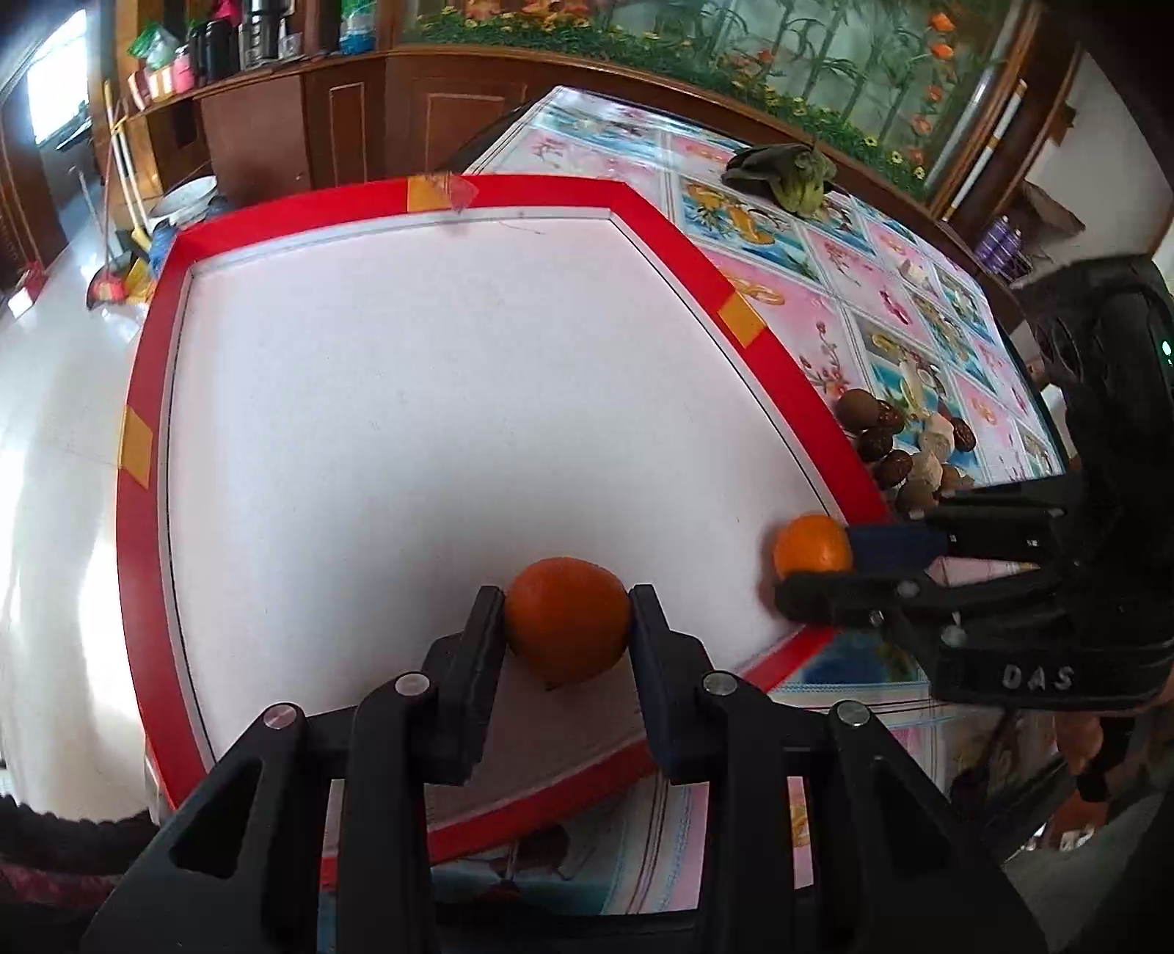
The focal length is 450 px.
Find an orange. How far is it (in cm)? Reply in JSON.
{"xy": [569, 610], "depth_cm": 10.3}
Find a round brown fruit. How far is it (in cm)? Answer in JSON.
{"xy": [858, 409], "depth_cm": 20.9}
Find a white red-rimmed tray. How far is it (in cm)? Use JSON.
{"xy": [389, 398], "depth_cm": 15.3}
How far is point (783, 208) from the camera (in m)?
0.38
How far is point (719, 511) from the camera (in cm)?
16.5
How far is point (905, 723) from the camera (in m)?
0.14
